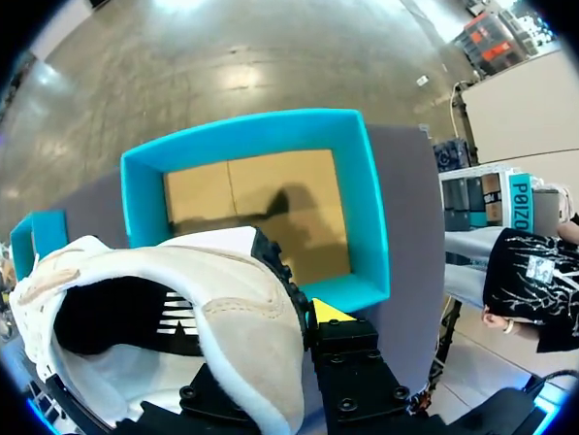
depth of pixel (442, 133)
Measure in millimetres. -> approx. 1389 mm
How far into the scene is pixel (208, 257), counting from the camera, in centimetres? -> approx. 8.5 cm
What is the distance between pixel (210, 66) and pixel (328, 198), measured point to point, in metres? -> approx. 1.438 m
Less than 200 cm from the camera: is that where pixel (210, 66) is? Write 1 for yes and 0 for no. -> 1
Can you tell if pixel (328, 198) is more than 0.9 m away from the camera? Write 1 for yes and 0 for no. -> 0
